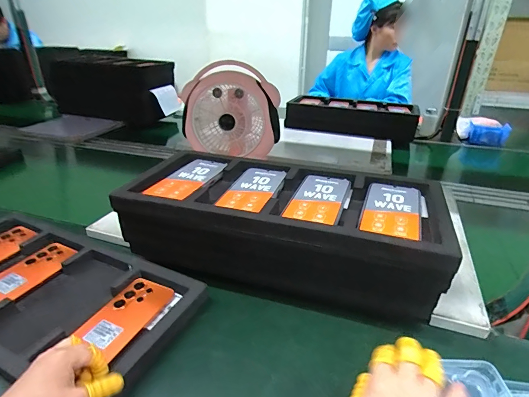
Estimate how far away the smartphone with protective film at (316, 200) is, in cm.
53.4
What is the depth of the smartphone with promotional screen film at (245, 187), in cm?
56.2
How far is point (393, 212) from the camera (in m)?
0.49
